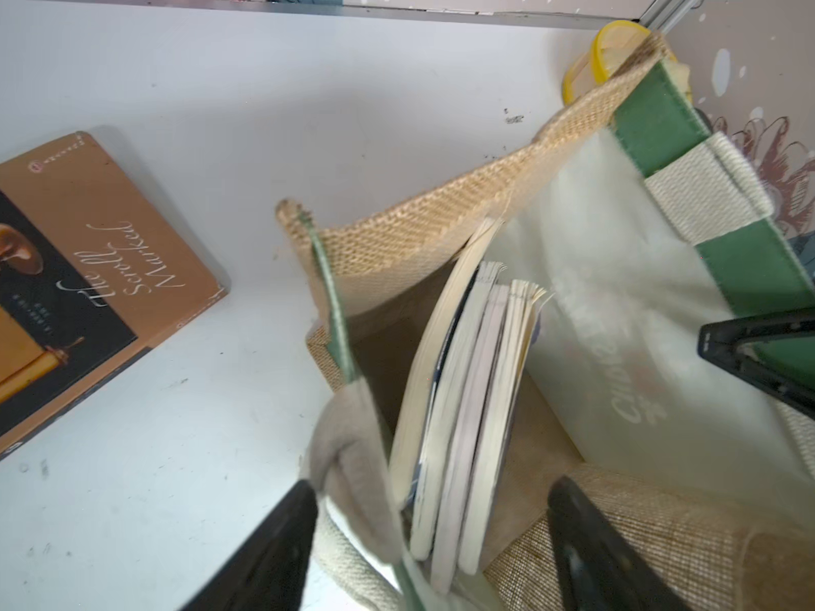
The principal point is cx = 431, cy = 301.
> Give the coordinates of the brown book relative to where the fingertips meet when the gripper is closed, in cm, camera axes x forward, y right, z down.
(14.7, -25.2, -6.3)
